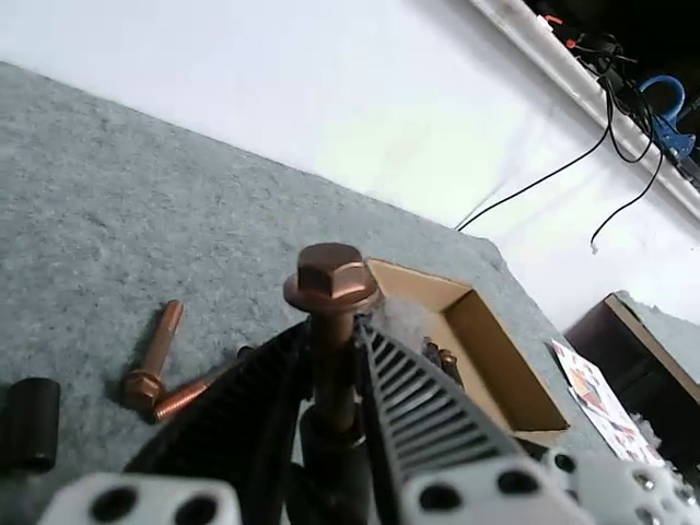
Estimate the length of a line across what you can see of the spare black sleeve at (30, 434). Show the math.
Real span ≈ 3.6 cm
Edges: (30, 377), (30, 471)
Apparent span = 471 − 377 = 94 px
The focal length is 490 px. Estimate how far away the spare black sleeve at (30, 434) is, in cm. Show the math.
Depth = focal length × real span / apparent span = 490 × 3.6 / 94 = 18.8 cm
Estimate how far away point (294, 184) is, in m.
0.534
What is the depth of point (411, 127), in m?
0.603
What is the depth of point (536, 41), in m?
0.579
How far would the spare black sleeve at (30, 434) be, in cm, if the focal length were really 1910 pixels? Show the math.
Depth = focal length × real span / apparent span = 1910 × 3.6 / 94 = 73.1 cm
